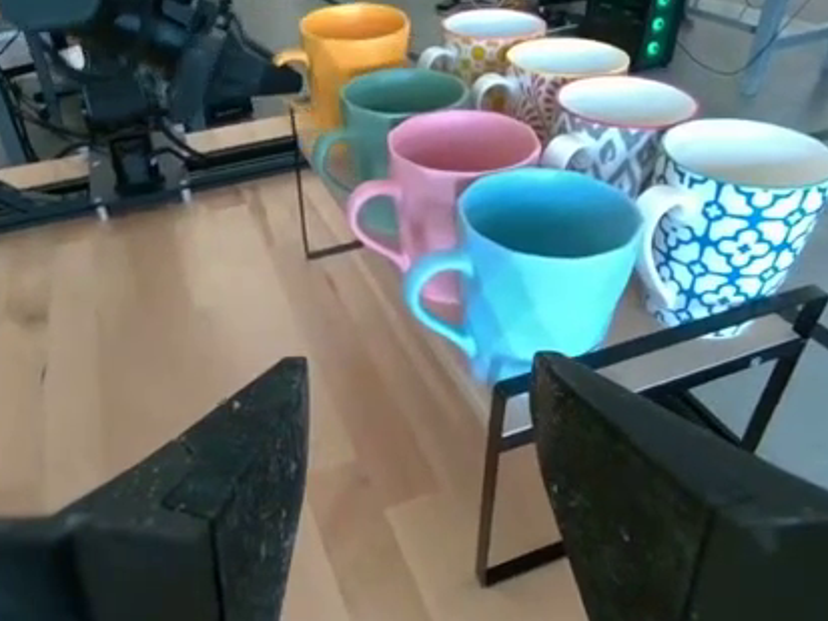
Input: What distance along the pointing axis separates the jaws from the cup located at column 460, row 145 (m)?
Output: 0.317 metres
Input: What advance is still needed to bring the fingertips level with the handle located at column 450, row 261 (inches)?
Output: 7.9 inches
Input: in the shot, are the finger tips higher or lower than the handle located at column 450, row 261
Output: lower
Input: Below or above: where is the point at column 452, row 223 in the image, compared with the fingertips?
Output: above
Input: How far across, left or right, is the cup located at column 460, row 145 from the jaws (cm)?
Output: right: 5.5 centimetres
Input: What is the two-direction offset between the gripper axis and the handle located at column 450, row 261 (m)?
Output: right: 0.035 metres, down: 0.044 metres
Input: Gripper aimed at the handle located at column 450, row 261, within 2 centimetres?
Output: no
